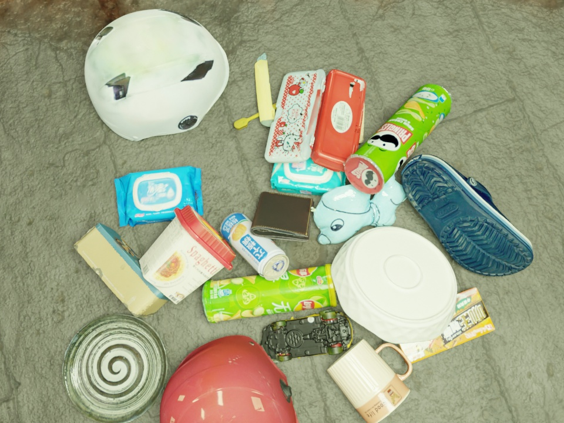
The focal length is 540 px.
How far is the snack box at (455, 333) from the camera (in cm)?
88.1
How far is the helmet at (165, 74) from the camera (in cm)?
94.7
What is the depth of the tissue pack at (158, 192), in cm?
94.5
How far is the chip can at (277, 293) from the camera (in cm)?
88.8
